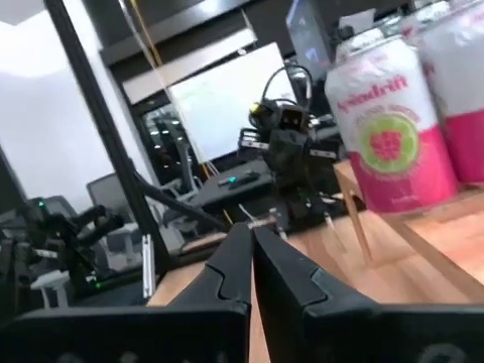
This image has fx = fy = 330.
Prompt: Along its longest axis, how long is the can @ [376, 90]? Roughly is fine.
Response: 12 cm

